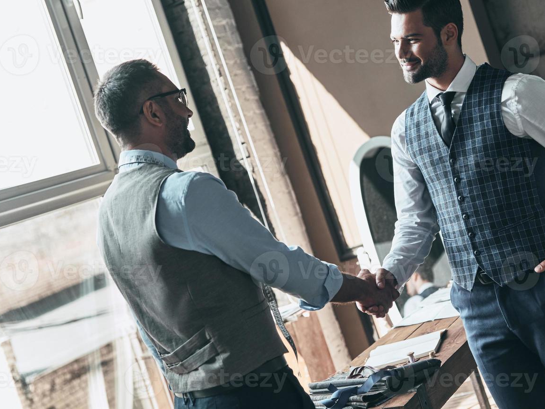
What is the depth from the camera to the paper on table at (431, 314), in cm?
260.2
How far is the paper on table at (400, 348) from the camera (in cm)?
214.8
